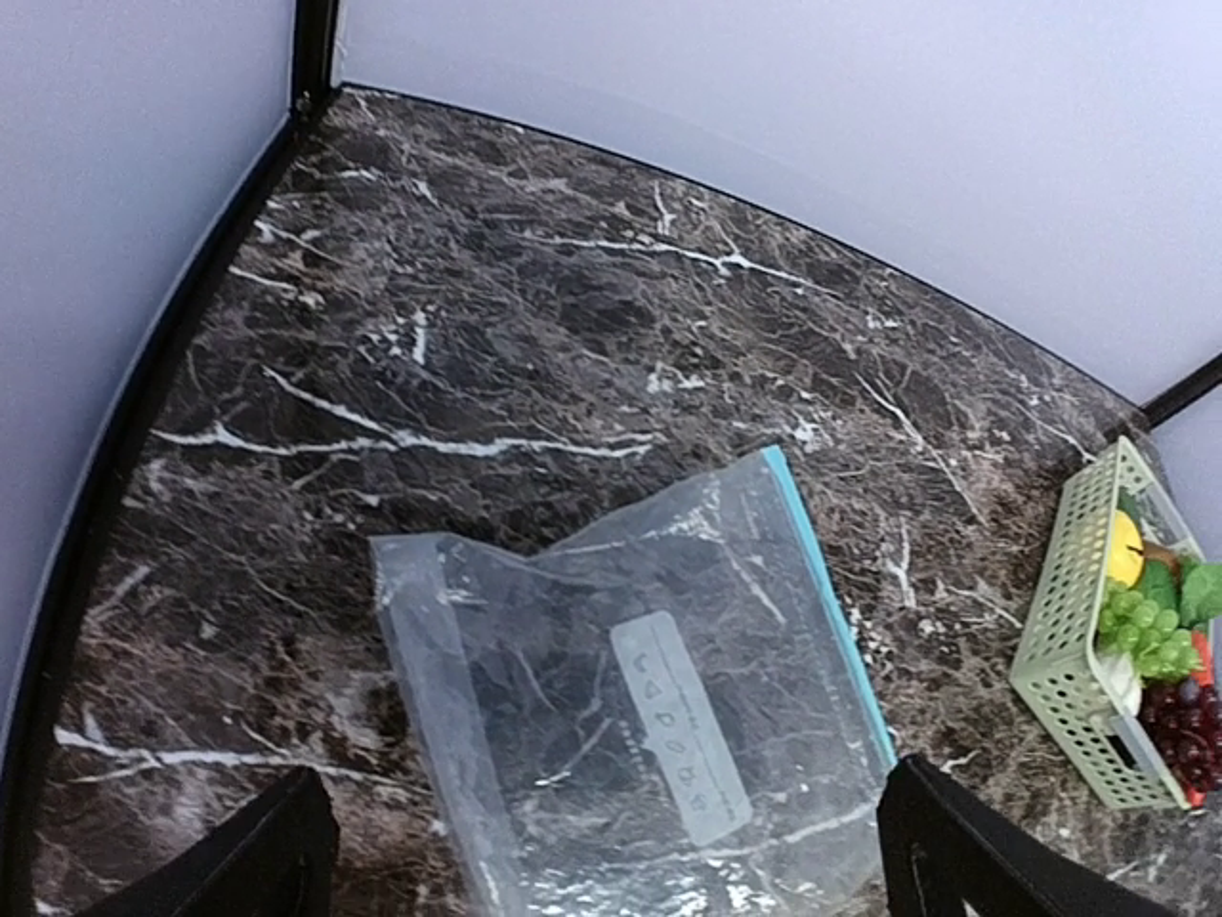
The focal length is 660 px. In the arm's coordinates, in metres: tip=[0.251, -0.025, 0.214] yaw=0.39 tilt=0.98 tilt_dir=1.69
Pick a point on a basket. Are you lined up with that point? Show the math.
Basket: pixel (1054, 673)
Spot straight below the gripper: (434, 793)
Error right in the picture ~ 0.400 m
Error up in the picture ~ 0.047 m
Picture right, in the arm's axes = (cos(yaw), sin(yaw)) = (cos(0.39), sin(0.39)) = (0.925, 0.380)
Picture up, in the arm's axes = (-sin(yaw), cos(yaw)) = (-0.380, 0.925)
Move = error right * picture right + error up * picture up = 0.400 * (0.925, 0.380) + 0.047 * (-0.380, 0.925) = (0.352, 0.195) m
New position = tip + move = (0.251, -0.025) + (0.352, 0.195) = (0.603, 0.170) m
Distance to move = sqrt(0.352**2 + 0.195**2) = 0.402 m
Lined up (within 0.02 m)? 0.402 >= 0.02, so no
